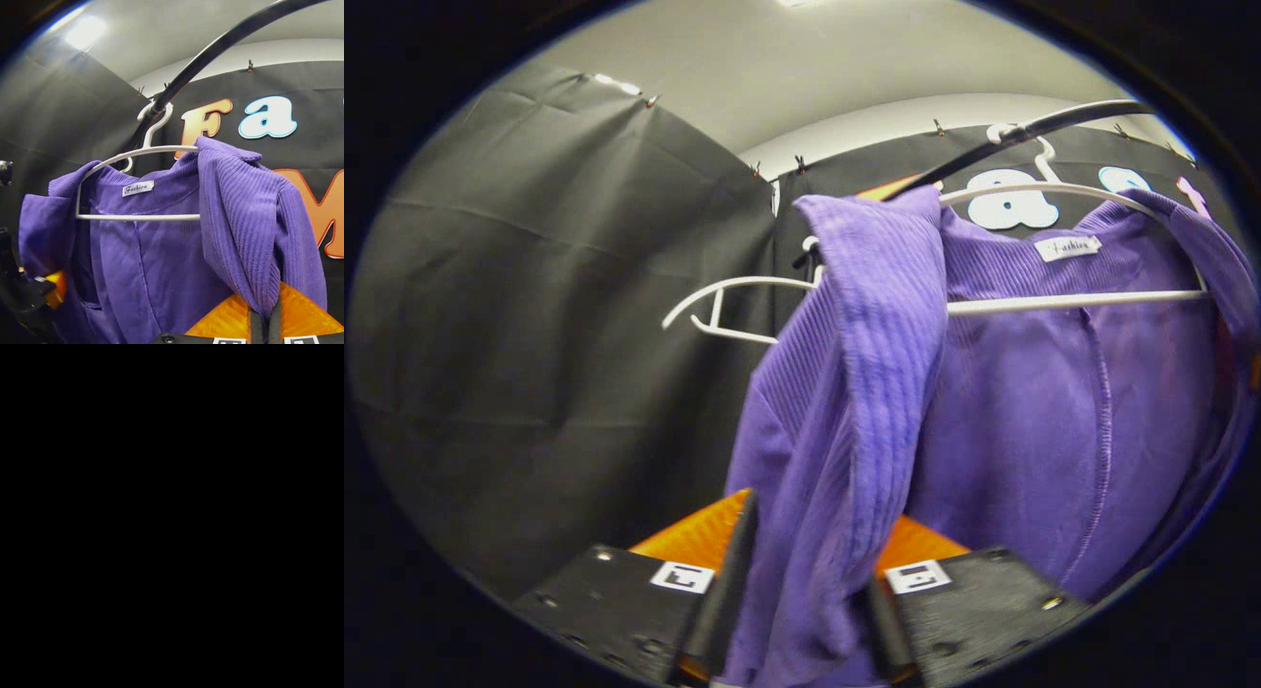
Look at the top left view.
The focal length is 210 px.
[request] please estimate depth for the point at (326, 57)
Reply in plain English.
[reply] The distance between the lens and the point at (326, 57) is 89 centimeters.
[request] depth check: the point at (331, 156) vs the point at (163, 66), which is farther
Reply in plain English.
[reply] Ranking the point at (331, 156) and the point at (163, 66) by depth, the farther comes out as the point at (163, 66).
[request] Is the point at (177, 93) further away from the camera than the point at (287, 49)? Answer yes or no.
[reply] no
[request] Guess how far the point at (323, 239) is from the lens. Reply in plain English.
[reply] The estimated depth of the point at (323, 239) from the camera is 42 centimeters.
[request] Work out how far the point at (157, 212) is from the camera's viewpoint. Reply in plain English.
[reply] From where the picture was taken, the point at (157, 212) is about 27 centimeters away.
